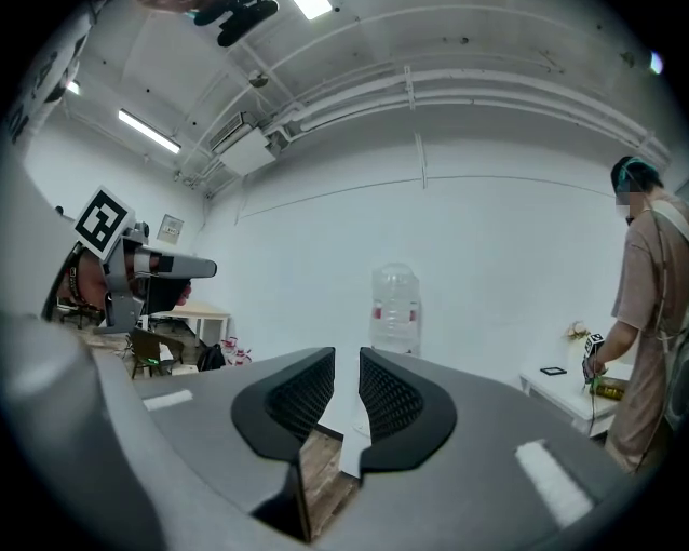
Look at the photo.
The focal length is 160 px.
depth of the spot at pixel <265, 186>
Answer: 82.6 inches.
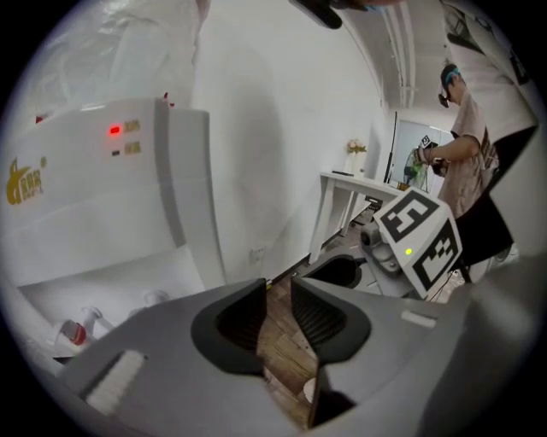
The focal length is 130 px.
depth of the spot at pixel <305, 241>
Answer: 35.7 inches.
